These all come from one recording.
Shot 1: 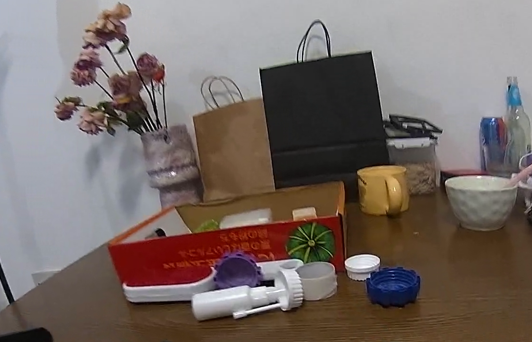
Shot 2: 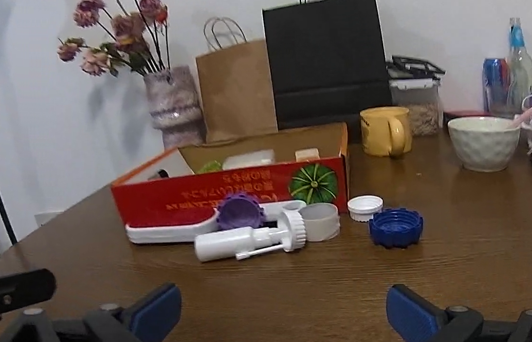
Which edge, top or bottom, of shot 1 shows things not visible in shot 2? Top
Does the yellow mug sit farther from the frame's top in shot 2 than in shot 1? No
